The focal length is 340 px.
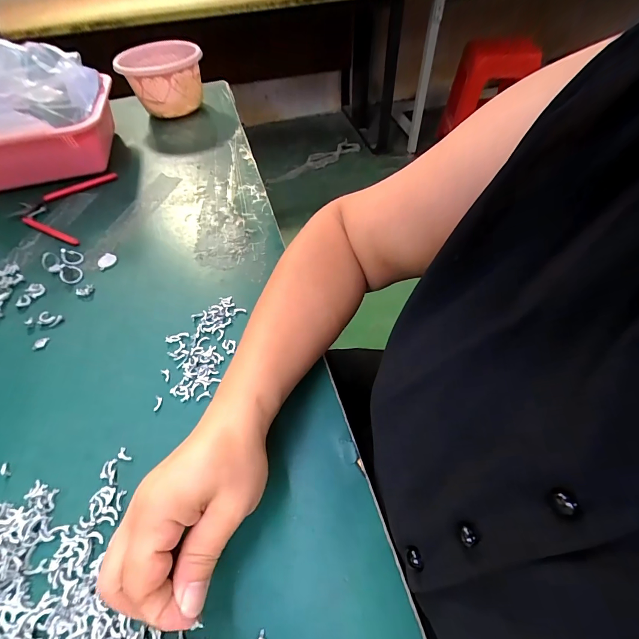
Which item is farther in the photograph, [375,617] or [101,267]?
[101,267]

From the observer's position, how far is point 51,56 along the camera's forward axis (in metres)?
0.433

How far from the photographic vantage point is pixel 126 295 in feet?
1.244

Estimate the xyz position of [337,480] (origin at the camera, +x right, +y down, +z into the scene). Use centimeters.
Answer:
(1.3, 11.7, 24.9)

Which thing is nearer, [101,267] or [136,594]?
[136,594]

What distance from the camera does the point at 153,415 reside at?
11.30 inches

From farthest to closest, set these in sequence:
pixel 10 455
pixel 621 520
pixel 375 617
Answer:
1. pixel 10 455
2. pixel 375 617
3. pixel 621 520

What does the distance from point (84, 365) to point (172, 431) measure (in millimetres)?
118

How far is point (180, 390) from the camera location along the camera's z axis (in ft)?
0.979

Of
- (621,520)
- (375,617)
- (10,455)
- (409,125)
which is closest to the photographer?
(621,520)

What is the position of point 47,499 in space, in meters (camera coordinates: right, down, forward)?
(-0.200, 0.132, 0.251)

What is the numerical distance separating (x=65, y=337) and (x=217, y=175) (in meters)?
0.304

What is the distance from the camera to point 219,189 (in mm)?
485

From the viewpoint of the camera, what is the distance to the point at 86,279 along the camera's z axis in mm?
386

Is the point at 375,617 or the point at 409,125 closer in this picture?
the point at 375,617

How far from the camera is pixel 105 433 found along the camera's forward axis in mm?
280

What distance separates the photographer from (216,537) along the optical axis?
18.3 cm

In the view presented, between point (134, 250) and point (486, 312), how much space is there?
0.403 meters

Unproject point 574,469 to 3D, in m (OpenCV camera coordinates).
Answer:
(0.106, 0.062, 0.141)

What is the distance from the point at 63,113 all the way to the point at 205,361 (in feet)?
1.607

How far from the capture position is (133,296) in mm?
377

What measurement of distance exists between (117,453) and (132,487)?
0.104ft

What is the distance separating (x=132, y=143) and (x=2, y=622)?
62.2 centimetres
